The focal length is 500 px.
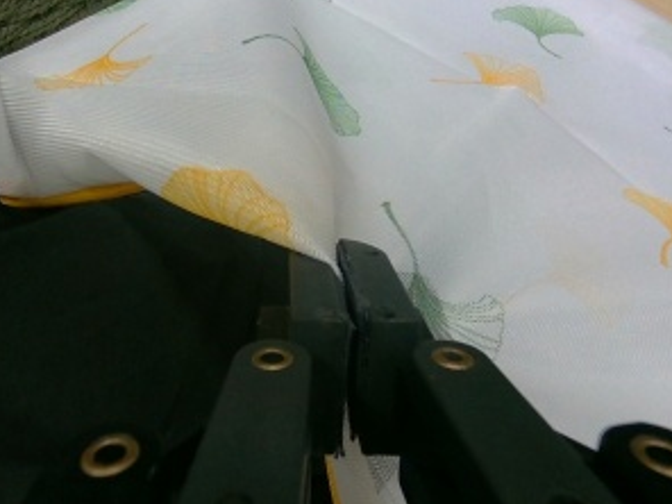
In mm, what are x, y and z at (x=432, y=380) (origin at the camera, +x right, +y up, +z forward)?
(13, -18, 71)

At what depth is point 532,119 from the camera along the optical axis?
0.931 ft

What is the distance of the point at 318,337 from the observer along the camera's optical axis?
0.083 m

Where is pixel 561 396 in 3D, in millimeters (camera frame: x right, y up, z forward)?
(92, -59, 212)

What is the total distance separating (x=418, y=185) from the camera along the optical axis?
24.9 cm

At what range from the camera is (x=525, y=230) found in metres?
0.246

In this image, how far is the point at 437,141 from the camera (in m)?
0.266

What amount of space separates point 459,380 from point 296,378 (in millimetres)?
23

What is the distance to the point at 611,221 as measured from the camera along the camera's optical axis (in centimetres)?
25.7

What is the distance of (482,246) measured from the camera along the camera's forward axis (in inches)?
9.36

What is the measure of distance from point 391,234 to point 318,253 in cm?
11.6

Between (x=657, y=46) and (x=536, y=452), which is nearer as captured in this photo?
(x=536, y=452)

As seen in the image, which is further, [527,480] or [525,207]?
[525,207]

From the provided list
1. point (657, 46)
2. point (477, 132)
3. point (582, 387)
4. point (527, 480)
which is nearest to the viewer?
point (527, 480)

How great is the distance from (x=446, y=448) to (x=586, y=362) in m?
0.183

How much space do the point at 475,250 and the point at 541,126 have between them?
0.096m

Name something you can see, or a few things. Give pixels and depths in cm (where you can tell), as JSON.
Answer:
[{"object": "black garment", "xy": [37, 321]}, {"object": "leaf-printed cloth", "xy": [491, 150], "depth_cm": 26.8}]

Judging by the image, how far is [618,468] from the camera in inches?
2.38
